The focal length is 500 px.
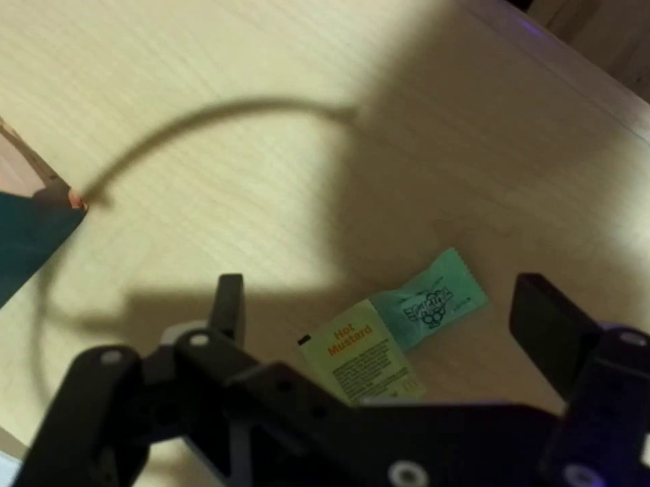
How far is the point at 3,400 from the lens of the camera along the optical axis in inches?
11.46

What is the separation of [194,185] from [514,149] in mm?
189

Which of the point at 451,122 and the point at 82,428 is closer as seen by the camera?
the point at 82,428

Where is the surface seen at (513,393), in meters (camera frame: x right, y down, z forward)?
(0.103, 0.083, 0.281)

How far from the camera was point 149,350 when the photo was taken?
0.292m

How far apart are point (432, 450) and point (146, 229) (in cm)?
25.6

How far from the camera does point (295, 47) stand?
0.305m

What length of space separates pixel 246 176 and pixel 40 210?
0.116 meters

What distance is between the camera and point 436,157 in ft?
0.968

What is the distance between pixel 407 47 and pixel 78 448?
28.3cm

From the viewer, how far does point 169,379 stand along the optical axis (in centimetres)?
10.8

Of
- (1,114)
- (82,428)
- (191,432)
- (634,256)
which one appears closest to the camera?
(82,428)

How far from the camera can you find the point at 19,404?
0.291 m

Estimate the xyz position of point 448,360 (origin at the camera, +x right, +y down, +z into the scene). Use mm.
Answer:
(69, 66, 285)

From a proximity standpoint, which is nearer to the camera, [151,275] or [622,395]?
[622,395]

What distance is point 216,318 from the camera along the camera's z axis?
126 mm

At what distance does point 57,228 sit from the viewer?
28.2 cm

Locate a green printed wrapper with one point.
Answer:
[431,301]
